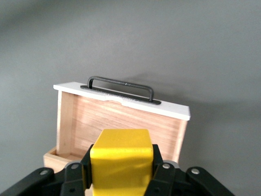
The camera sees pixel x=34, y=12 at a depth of 52.1cm.
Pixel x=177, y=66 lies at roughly 44.5cm from the camera.
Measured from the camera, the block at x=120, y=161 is 11.6cm away.
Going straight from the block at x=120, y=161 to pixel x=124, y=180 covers 1.5cm.
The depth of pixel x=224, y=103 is 43.7cm.
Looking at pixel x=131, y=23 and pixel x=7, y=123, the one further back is pixel x=7, y=123.
